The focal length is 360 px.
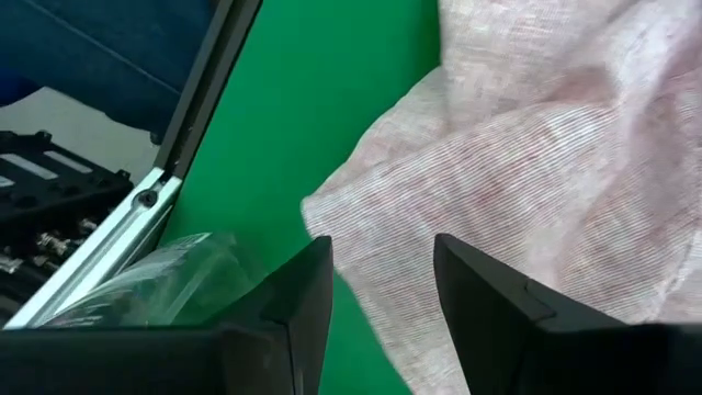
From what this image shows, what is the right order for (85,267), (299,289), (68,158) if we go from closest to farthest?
(299,289)
(85,267)
(68,158)

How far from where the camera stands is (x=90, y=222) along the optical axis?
0.317 metres

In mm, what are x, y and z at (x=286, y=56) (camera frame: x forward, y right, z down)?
(198, -35, -78)

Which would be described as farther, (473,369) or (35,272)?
(35,272)

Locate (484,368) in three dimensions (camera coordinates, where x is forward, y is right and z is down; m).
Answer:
(0.077, 0.029, 0.037)

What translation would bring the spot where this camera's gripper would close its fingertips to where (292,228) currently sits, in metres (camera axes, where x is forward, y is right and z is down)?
(0.109, -0.045, 0.001)

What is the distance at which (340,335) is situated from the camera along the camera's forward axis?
23.2 cm

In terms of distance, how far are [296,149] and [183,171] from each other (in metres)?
0.069

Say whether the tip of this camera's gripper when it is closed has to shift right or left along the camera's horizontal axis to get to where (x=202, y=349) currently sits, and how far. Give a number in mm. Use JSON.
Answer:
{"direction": "left", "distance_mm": 25}

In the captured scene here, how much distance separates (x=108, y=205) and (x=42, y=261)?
0.094 metres

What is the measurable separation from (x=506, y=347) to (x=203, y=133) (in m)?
0.194

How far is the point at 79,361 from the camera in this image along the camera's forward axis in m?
0.035

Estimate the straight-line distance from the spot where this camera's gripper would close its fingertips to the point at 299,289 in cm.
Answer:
4.3

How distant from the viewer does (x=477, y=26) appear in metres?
0.174

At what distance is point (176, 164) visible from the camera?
21.2cm

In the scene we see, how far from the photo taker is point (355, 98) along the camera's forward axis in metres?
0.202

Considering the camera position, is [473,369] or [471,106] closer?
[473,369]

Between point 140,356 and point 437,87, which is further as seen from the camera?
point 437,87

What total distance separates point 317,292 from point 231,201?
15.1 cm

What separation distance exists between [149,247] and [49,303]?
0.056 meters

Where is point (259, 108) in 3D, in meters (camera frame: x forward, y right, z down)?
(0.204, -0.051, -0.051)

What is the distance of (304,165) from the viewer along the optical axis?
0.210 metres

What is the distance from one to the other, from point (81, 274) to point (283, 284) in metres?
0.154

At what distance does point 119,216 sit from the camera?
19.3cm

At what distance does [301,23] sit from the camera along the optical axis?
0.194m

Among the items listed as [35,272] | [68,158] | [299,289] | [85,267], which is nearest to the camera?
[299,289]

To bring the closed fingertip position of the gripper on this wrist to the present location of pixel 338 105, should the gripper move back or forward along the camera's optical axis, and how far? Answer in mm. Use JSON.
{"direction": "forward", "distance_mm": 94}
